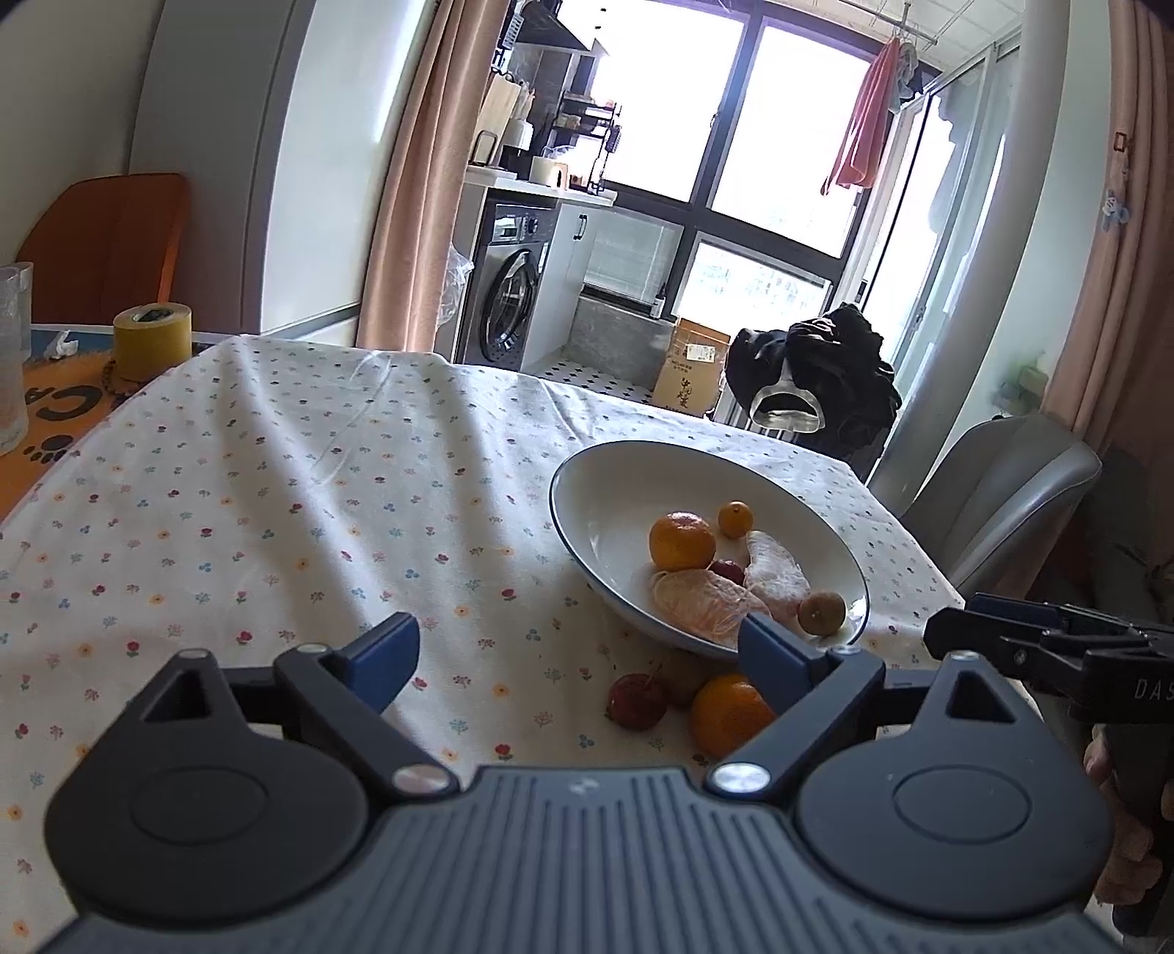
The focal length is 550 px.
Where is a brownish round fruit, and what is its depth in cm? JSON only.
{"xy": [682, 541], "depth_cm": 30.3}
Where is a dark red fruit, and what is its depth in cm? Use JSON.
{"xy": [637, 700], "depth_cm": 22.2}
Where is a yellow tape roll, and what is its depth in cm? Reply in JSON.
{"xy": [152, 336], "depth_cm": 34.2}
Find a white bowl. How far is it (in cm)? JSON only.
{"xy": [609, 492], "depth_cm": 35.3}
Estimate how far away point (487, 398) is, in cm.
46.8
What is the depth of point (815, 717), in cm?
6.9
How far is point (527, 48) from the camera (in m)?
2.12
